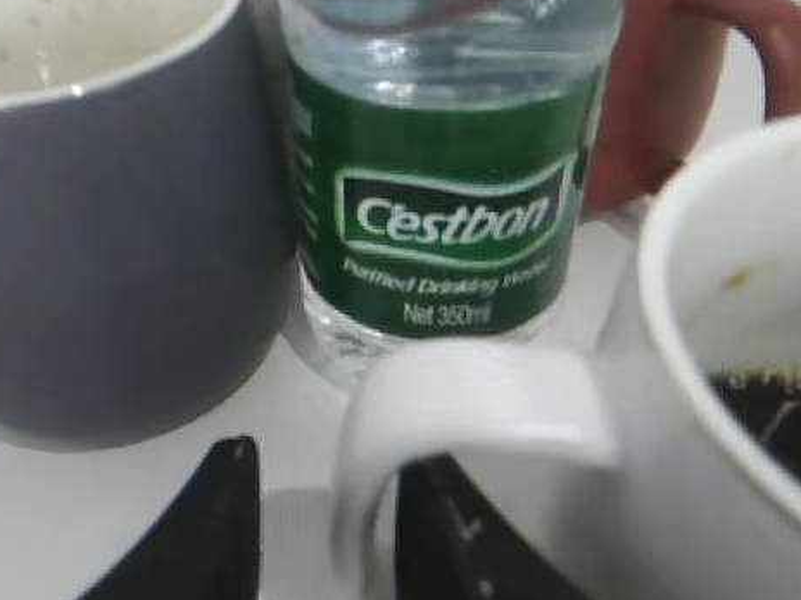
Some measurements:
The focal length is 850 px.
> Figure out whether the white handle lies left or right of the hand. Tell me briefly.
Easy: right.
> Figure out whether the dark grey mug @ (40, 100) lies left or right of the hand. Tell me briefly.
Easy: left.
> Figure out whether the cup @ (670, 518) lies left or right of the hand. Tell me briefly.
Easy: right.
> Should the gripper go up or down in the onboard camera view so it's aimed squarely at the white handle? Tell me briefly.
Should be up.
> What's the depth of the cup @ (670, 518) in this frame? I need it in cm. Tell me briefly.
8.5 centimeters.
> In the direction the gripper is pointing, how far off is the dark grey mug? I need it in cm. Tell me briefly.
3.1 centimeters from the fingertips.
